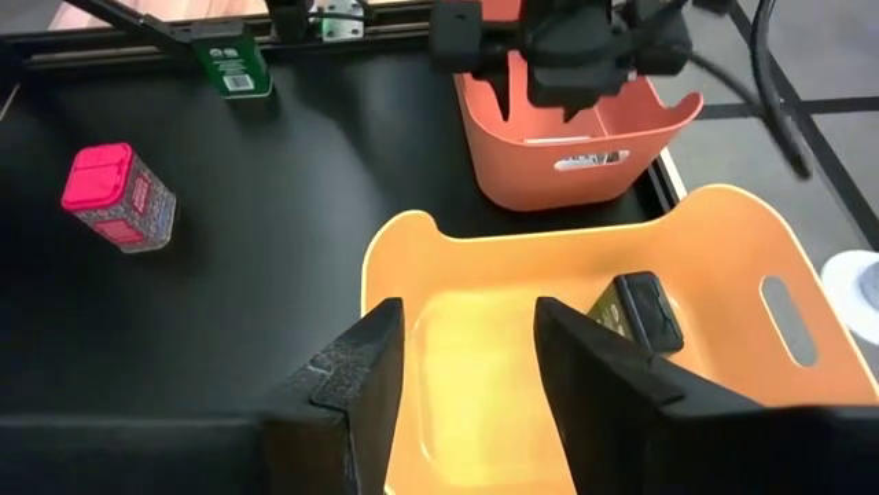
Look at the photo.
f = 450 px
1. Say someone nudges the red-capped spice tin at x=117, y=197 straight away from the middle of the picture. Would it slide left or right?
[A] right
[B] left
[B] left
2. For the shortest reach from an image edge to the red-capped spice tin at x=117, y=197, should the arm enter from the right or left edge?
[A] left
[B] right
[A] left
